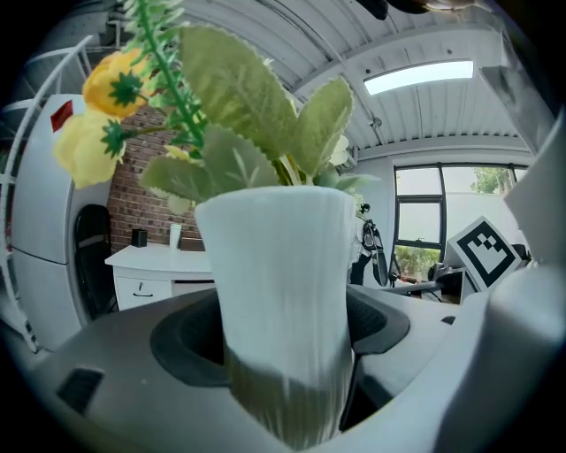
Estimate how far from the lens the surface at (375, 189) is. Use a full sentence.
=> The image puts the surface at (375, 189) at a depth of 2.33 m.
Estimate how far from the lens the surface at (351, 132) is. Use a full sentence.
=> The image puts the surface at (351, 132) at a depth of 2.10 m.
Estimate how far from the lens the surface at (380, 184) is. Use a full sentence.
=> The image puts the surface at (380, 184) at a depth of 2.26 m.
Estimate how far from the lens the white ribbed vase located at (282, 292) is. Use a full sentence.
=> The image puts the white ribbed vase located at (282, 292) at a depth of 0.05 m.
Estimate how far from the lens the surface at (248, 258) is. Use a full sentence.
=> The image puts the surface at (248, 258) at a depth of 0.05 m.
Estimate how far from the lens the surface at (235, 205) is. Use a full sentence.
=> The image puts the surface at (235, 205) at a depth of 0.05 m.
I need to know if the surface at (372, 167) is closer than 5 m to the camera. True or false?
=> True.
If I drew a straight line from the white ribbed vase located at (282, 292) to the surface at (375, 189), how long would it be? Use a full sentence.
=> The estimated distance from the surface at (375, 189) to the white ribbed vase located at (282, 292) is 3.02 m.
